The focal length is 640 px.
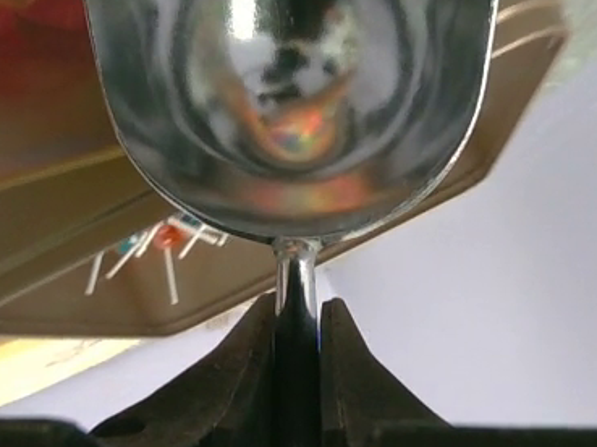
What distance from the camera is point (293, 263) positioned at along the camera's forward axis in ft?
0.394

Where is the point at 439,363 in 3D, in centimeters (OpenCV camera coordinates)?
(15.5, 15.4, 69.5)

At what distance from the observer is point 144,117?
112 mm

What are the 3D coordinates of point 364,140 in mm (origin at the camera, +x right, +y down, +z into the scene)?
(12, -15, 113)

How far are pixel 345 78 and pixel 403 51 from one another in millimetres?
11

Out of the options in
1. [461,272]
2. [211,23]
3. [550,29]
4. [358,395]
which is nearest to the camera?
[358,395]

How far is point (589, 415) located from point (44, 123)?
54.5cm

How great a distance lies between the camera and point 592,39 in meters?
0.391

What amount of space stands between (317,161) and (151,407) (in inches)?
2.11

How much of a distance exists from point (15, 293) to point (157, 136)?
7.3 centimetres

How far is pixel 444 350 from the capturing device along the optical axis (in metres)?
0.684

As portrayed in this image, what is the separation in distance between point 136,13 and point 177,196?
33 millimetres

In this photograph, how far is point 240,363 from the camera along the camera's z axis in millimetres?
95

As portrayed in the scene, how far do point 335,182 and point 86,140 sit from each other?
0.052m

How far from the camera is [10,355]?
42.5 centimetres

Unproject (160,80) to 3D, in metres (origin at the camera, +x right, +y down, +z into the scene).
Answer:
(-0.023, -0.024, 0.108)

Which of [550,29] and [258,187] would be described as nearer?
[258,187]

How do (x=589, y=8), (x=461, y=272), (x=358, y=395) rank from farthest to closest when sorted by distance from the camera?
(x=461, y=272) > (x=589, y=8) > (x=358, y=395)

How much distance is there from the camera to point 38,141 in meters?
0.127

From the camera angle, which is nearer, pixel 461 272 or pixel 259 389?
pixel 259 389

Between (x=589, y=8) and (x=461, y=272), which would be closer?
(x=589, y=8)

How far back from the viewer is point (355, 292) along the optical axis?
2.611ft

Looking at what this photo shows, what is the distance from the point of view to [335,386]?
86 mm
